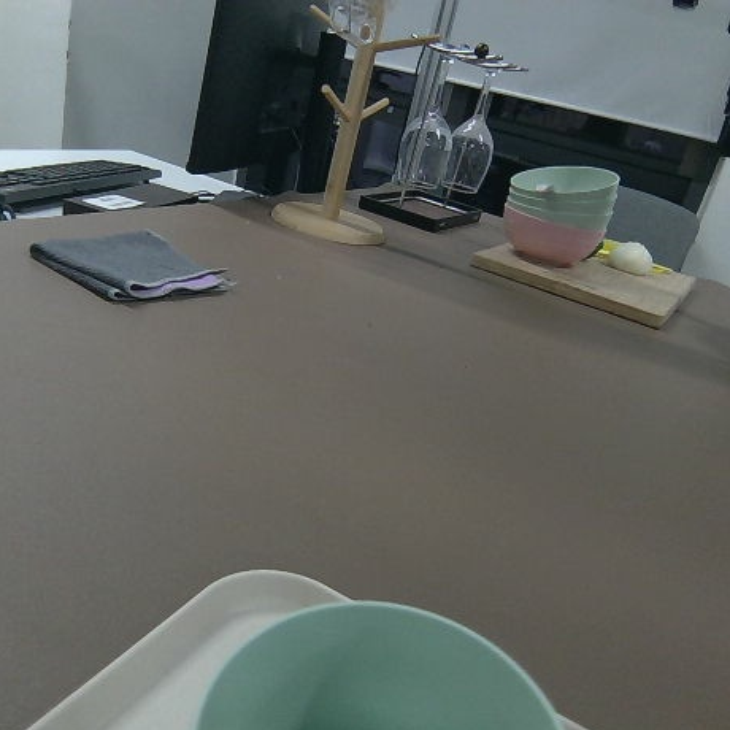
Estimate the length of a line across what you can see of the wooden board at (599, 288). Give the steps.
Actual span ~ 24.4 cm
Opposite edges: (487, 270), (680, 302)
Span in the image = sqrt((680 - 487)**2 + (302 - 270)**2) = 196 px
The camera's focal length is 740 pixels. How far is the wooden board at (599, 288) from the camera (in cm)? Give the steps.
Depth = focal length * actual span / span in the image = 740 * 24.4 / 196 = 92.1 cm
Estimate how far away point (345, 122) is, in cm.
90.5
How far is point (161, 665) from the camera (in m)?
0.251
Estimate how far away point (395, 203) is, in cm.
120.8
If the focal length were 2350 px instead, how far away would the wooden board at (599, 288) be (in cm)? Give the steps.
Depth = focal length * actual span / span in the image = 2350 * 24.4 / 196 = 292.6 cm
